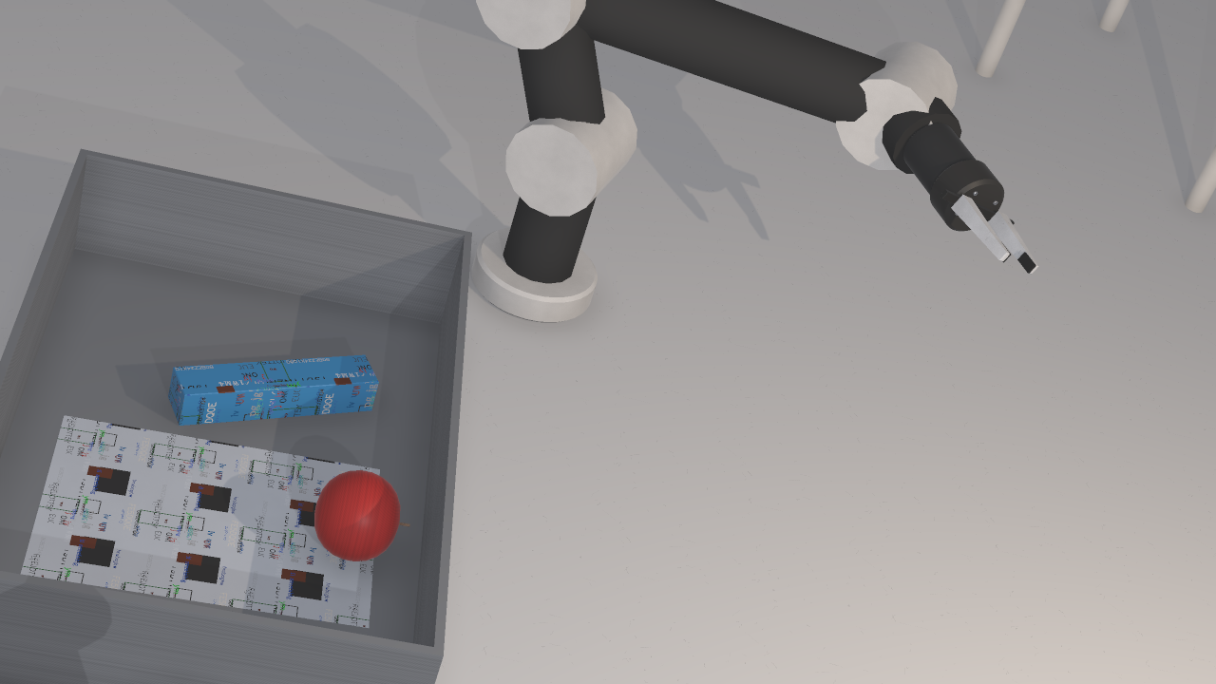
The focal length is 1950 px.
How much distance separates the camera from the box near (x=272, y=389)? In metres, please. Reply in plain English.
1.86 metres.
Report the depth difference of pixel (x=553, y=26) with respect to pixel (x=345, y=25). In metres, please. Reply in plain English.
Depth difference is -0.59 metres.
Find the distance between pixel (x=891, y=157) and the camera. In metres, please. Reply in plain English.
The depth is 2.07 metres.
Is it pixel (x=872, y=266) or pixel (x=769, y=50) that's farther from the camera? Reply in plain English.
Pixel (x=872, y=266) is the farther one.
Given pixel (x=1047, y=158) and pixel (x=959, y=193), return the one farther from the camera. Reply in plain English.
My answer is pixel (x=1047, y=158).
